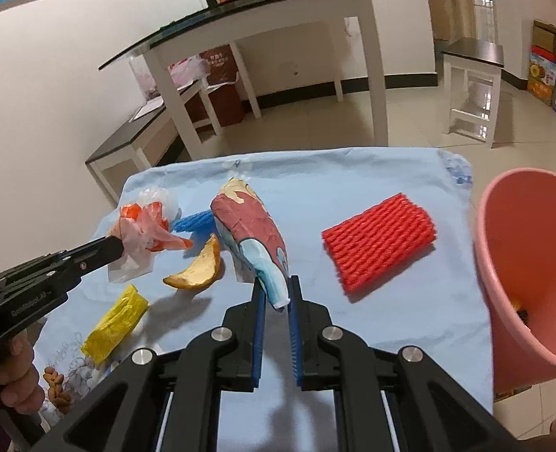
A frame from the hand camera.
camera to the yellow bag at (x=115, y=323) distance pls
I need it in meters. Format: JSON -> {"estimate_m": 0.21}
camera to the orange peel at (x=199, y=271) distance pls
I need it in meters. Format: JSON -> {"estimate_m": 0.25}
camera to pixel (x=357, y=25) distance pls
I need it in meters. Format: JSON -> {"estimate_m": 1.31}
